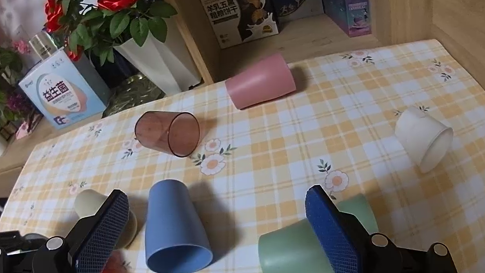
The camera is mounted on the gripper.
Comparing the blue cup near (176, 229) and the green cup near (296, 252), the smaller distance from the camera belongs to the green cup.
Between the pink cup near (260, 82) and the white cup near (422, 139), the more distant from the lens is the pink cup.
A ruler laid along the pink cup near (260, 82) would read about 10.7 cm.
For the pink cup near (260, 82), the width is 6.5 cm.
